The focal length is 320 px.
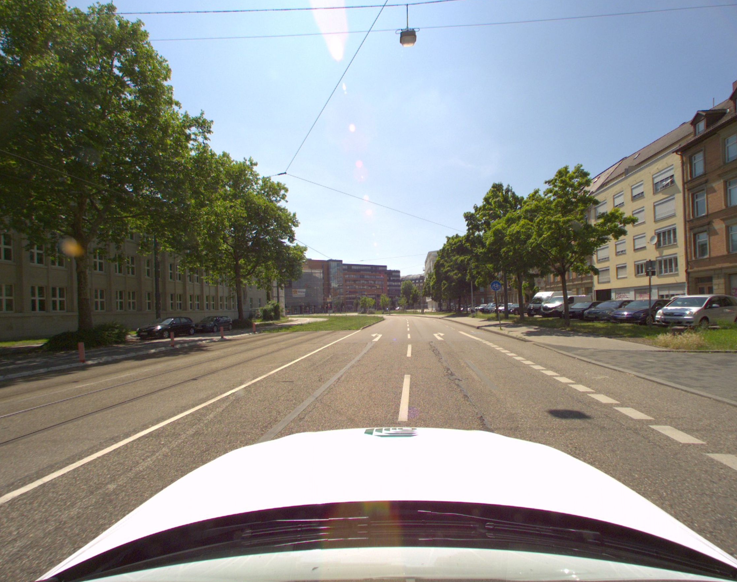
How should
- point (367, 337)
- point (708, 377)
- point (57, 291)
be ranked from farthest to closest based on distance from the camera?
point (57, 291)
point (367, 337)
point (708, 377)

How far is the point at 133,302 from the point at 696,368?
4127 centimetres

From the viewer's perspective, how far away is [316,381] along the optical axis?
6.63 meters

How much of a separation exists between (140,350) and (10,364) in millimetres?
3783

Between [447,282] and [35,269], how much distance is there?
42579 millimetres

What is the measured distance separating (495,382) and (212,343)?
14889 millimetres

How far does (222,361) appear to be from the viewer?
393 inches

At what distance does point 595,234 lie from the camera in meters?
14.8

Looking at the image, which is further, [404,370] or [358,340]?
[358,340]

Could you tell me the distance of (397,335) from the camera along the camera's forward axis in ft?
57.4

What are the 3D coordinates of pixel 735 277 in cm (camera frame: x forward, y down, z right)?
(2356, -108, 2873)

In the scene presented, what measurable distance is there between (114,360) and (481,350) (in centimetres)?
1258

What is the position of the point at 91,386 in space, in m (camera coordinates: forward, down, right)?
(7.12, 2.04, -5.90)

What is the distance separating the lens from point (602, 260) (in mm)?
39465

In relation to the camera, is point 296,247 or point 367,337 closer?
point 367,337

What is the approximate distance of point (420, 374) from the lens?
7.02 meters

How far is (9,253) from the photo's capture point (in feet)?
81.4

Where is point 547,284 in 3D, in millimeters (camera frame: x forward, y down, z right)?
(54727, -1121, 31614)

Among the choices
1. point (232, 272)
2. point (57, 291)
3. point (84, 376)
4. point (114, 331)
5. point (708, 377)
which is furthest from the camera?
point (232, 272)

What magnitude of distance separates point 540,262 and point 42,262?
38.0m

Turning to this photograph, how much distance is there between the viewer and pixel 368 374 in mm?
7096

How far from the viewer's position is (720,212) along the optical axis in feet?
80.2

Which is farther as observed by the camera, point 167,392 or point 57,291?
point 57,291
